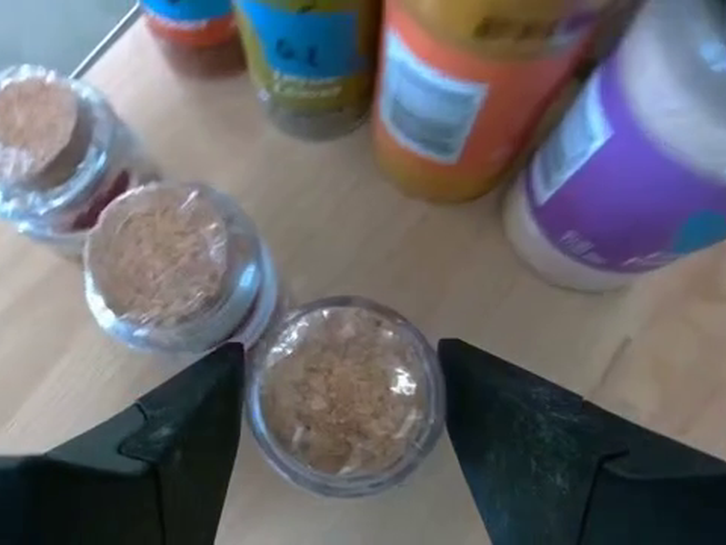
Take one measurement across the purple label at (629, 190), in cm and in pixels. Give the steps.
Real span ≈ 3.8 cm
Endpoints: (556, 128), (698, 248)
Span in pixels = √((698 − 556)² + (248 − 128)²) = 186 px
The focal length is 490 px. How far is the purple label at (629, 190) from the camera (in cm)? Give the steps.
Depth = focal length × real span ÷ span in pixels = 490 × 3.8 ÷ 186 = 10.0 cm
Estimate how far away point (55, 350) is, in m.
0.16
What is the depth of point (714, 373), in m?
0.18
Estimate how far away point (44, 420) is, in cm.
15.0
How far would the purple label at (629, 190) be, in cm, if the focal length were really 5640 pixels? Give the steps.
Depth = focal length × real span ÷ span in pixels = 5640 × 3.8 ÷ 186 = 115.2 cm
